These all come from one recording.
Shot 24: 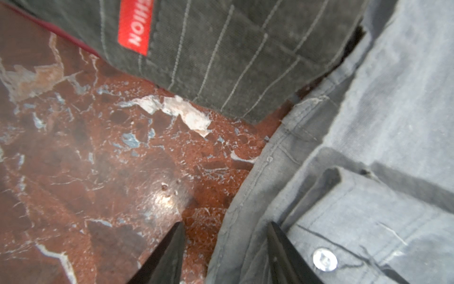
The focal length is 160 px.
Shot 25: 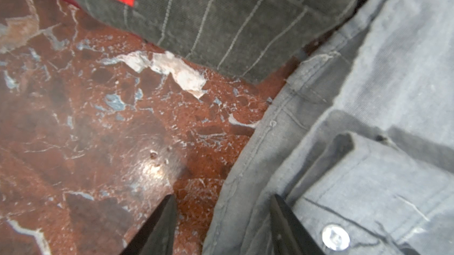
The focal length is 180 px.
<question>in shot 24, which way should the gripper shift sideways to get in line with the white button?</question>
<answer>right</answer>
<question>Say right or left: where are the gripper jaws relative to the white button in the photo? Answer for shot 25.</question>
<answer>left</answer>
